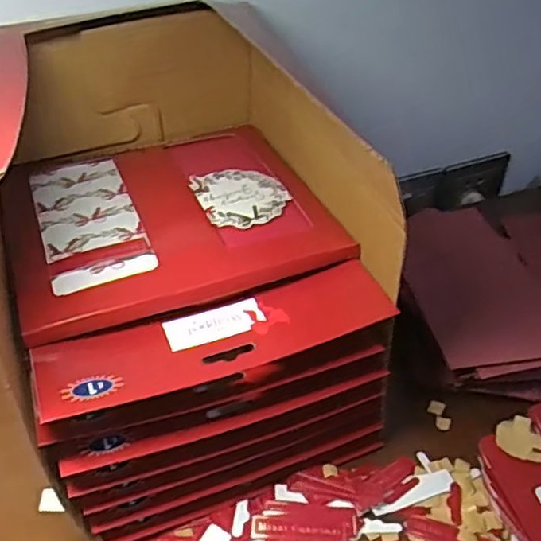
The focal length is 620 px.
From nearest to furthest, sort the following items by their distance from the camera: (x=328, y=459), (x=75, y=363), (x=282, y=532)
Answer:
(x=75, y=363) < (x=282, y=532) < (x=328, y=459)

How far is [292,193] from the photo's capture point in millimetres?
413

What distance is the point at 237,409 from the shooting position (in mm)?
362

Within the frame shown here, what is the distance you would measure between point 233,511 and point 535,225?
0.406 meters

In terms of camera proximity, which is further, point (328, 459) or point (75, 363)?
point (328, 459)

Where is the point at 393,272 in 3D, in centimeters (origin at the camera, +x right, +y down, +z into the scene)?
(6.8, 0.1, 34.3)

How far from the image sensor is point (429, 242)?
1.682 feet

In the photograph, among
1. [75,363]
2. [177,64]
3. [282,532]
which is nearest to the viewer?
[75,363]

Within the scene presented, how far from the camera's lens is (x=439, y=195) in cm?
67.2

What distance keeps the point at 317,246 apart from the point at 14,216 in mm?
193

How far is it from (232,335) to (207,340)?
0.046 feet

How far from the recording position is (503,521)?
37.9 centimetres

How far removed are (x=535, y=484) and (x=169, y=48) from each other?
15.08 inches

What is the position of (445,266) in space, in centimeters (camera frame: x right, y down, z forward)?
(13.9, -0.3, 49.4)

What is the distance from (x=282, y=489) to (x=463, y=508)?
0.382 ft

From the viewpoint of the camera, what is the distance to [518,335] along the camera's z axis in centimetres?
44.6

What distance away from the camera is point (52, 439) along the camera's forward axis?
31.2 cm

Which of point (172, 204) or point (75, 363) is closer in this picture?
point (75, 363)

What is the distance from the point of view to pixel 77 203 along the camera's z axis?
41.6cm

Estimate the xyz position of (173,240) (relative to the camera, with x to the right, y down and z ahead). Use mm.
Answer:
(-58, -18, 372)

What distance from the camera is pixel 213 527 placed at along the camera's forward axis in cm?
38.0

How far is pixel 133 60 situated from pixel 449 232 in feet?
0.928

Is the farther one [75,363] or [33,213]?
[33,213]
